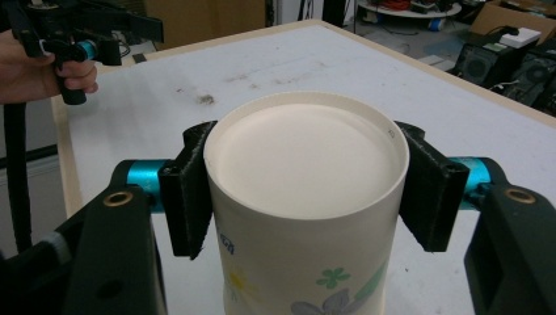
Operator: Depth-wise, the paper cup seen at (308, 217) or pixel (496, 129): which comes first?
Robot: paper cup seen at (308, 217)
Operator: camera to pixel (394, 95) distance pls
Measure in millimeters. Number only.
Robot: 412
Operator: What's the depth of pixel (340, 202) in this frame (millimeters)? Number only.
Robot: 71
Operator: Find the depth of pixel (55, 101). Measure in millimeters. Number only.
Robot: 398
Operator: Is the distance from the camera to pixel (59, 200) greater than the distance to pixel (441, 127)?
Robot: Yes
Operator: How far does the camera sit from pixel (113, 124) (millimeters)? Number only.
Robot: 357
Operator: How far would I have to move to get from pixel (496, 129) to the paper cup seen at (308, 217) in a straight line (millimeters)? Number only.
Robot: 392
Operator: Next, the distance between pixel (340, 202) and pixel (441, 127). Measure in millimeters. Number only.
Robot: 341
